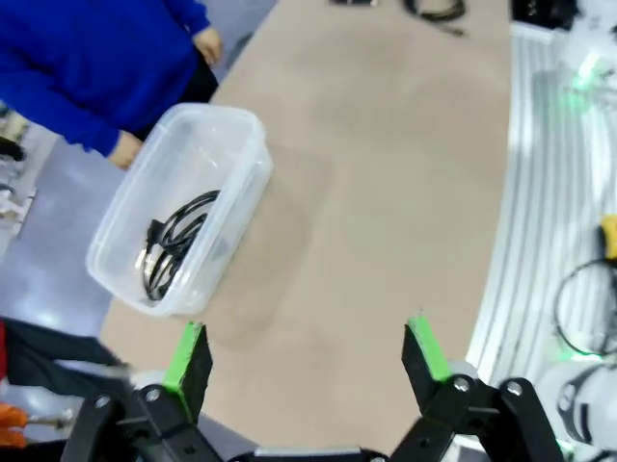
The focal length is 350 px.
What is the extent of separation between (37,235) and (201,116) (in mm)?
2536

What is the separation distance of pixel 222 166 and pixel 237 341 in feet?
1.031

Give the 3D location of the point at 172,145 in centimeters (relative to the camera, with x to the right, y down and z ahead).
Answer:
(-24.4, -16.6, 58.5)

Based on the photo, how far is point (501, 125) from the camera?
1.640ft

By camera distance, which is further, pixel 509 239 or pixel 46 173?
pixel 46 173

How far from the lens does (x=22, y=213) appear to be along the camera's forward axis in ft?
7.585

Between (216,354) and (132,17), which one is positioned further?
(132,17)

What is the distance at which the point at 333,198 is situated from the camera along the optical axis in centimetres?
53.9

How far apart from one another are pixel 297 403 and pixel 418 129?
18.26 inches

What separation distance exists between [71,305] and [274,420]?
1.970 meters

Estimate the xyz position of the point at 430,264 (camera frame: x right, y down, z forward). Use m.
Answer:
(0.171, 0.037, 0.462)

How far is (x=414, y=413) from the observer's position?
39.7cm

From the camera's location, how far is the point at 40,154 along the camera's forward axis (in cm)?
256.9

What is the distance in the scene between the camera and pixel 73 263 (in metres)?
1.918

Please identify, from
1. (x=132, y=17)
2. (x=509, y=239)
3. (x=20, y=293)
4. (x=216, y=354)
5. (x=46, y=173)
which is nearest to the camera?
(x=216, y=354)

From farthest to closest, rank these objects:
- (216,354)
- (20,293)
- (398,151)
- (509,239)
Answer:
(20,293) > (509,239) > (398,151) > (216,354)

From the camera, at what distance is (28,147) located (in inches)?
107.74

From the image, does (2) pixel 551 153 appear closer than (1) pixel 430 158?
No

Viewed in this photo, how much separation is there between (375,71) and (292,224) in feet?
1.125

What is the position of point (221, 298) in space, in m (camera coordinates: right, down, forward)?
(-0.135, 0.097, 0.532)

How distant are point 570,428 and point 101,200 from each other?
2.466 meters

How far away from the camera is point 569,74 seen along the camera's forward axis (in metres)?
0.629

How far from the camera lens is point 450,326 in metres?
0.423
